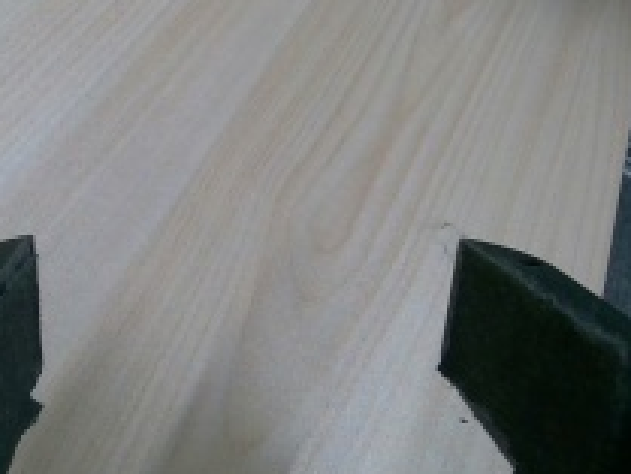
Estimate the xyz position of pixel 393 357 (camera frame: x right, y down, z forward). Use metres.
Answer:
(0.017, 0.027, 0.151)

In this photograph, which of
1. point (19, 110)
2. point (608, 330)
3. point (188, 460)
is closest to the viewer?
point (608, 330)

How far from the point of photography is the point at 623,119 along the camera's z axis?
0.768 feet

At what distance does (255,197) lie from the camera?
0.514 feet

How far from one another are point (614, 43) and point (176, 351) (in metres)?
0.20

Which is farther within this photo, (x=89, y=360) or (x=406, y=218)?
(x=406, y=218)

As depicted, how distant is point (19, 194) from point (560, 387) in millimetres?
106

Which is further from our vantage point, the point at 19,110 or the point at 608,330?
the point at 19,110

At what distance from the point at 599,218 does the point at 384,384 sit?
9.4 centimetres

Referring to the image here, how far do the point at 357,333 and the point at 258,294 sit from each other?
0.02 m

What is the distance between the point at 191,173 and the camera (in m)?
0.15

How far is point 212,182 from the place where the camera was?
0.15m

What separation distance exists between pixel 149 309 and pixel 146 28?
0.08 meters

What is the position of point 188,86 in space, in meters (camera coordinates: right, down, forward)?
(-0.033, -0.039, 0.165)

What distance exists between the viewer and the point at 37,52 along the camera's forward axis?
5.94 inches

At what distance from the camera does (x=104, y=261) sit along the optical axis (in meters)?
0.13

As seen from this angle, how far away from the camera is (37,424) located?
4.37 inches

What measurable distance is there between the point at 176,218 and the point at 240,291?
2.2cm

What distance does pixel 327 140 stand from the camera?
0.577 feet

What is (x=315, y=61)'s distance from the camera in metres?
0.19

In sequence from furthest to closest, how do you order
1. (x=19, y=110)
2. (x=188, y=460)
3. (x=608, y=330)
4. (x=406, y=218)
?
1. (x=406, y=218)
2. (x=19, y=110)
3. (x=188, y=460)
4. (x=608, y=330)

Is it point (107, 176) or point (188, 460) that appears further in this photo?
point (107, 176)

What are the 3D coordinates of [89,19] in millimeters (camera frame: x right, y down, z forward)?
(-59, -57, 163)
